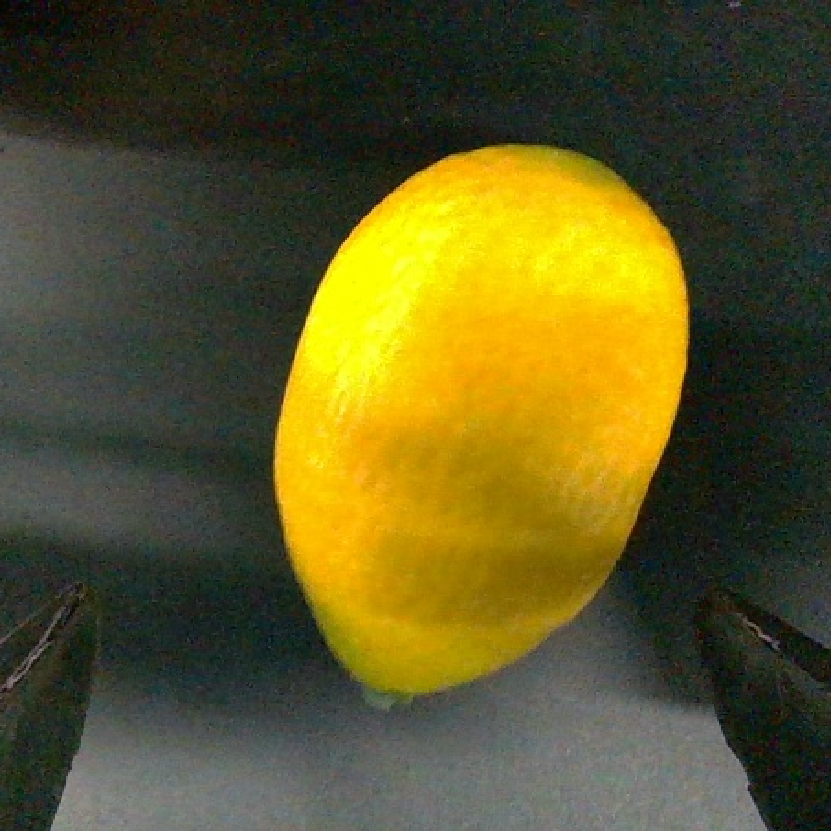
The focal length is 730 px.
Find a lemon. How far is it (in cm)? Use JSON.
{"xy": [485, 411], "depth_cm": 8.7}
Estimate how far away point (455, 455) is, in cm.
8.8
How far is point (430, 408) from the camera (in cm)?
8.8
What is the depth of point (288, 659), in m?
0.15
